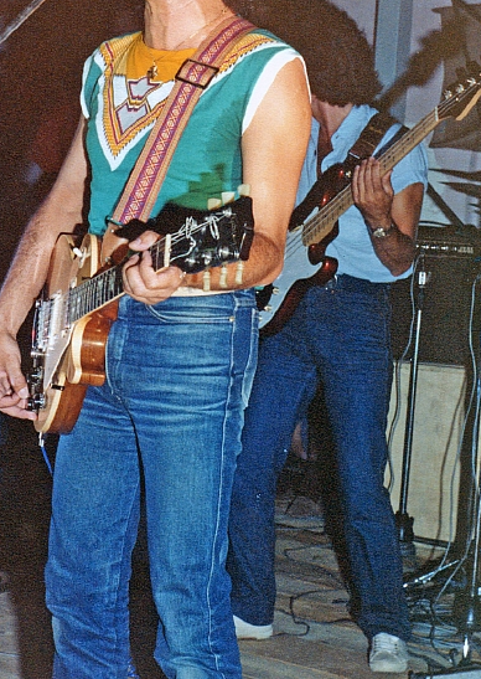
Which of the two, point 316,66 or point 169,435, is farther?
point 316,66

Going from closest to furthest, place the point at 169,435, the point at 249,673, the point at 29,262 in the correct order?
the point at 169,435 < the point at 29,262 < the point at 249,673

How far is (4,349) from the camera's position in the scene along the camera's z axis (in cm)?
215

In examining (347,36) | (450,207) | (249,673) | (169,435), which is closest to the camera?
(169,435)

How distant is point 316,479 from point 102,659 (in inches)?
97.6

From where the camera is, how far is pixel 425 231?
426 cm

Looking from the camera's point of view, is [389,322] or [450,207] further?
[450,207]

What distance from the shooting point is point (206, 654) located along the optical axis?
1.90 m

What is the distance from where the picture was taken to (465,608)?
3.46 meters

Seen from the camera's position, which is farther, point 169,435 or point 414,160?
point 414,160

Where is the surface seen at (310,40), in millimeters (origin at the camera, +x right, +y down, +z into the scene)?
(229, -976, 3888)

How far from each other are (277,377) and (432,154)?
6.41 feet

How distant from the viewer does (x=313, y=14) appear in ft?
14.8

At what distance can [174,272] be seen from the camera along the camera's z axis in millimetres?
1677

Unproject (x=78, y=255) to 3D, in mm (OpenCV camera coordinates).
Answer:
(-272, -142, 1991)

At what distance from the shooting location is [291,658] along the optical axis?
10.7 feet

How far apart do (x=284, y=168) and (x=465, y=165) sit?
3.17 metres

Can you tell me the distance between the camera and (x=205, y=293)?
1857 mm

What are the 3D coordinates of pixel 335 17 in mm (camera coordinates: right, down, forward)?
(321, -1086, 4026)

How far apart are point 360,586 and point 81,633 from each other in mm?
1466

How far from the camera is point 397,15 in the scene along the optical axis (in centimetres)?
448

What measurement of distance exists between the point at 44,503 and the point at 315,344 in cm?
140

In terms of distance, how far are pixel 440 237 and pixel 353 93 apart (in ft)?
2.40
